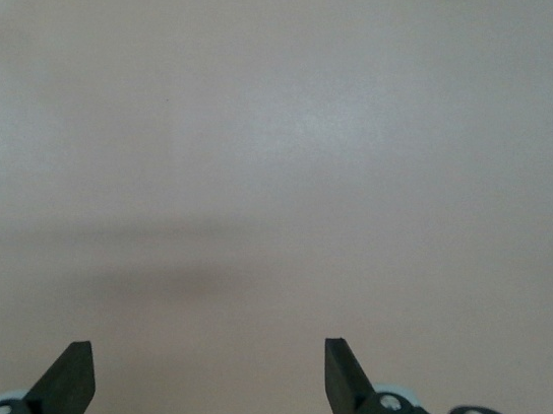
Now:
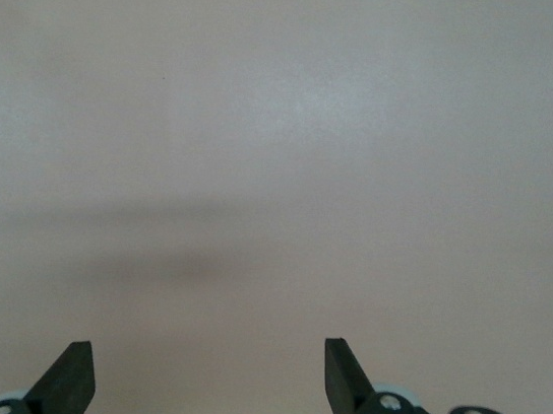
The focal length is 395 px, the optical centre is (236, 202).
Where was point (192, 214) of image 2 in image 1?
[194, 232]
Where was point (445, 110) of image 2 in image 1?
[440, 131]
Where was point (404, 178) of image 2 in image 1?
[401, 196]
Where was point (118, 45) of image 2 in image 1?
[123, 68]
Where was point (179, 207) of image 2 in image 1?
[181, 225]
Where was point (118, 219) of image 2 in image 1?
[121, 237]
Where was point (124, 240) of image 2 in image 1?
[127, 258]
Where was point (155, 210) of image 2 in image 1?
[157, 228]
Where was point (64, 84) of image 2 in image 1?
[71, 106]
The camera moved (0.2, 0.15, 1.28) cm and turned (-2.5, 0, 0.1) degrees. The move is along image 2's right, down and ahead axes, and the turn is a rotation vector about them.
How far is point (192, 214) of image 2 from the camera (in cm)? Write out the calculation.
Same point in image 1: (194, 232)
Lens distortion: small
Corrected for the turn = (194, 232) rotated by (2.5, 0, -0.1) degrees = (194, 215)
Parallax in x = 194 − 192 = 2 px, too small to triangulate
Estimated depth ≈ 63.3 cm
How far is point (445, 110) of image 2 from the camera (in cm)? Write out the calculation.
Same point in image 1: (440, 131)
Lens distortion: small
Corrected for the turn = (440, 131) rotated by (2.5, 0, -0.1) degrees = (442, 113)
Parallax in x = 442 − 445 = -3 px, too small to triangulate
Estimated depth ≈ 59.3 cm
